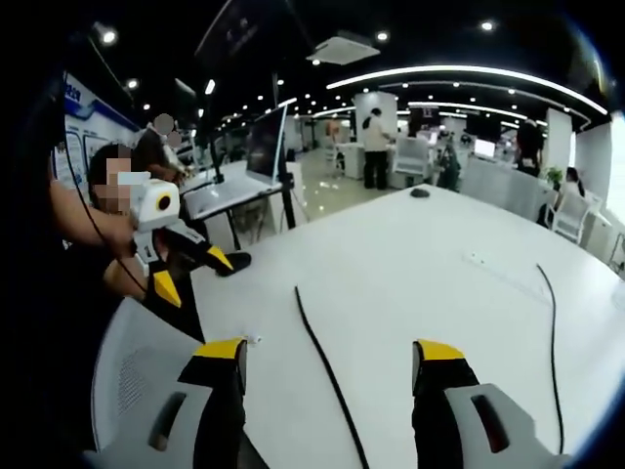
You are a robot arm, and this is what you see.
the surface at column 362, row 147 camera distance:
366.8 cm.
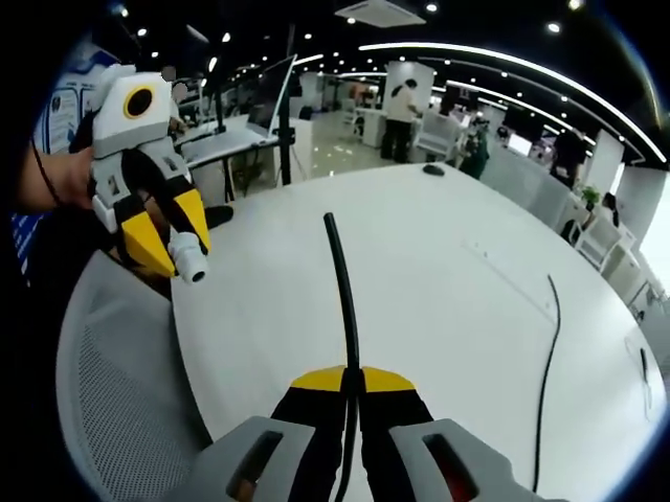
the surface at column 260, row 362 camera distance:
24.2 cm.
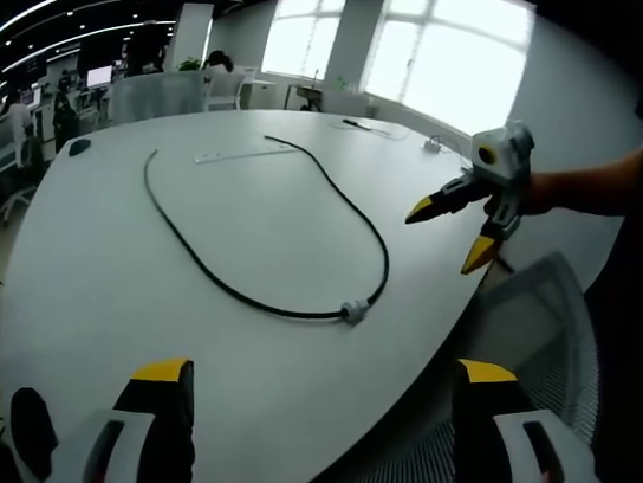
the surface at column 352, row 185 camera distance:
58.3 cm.
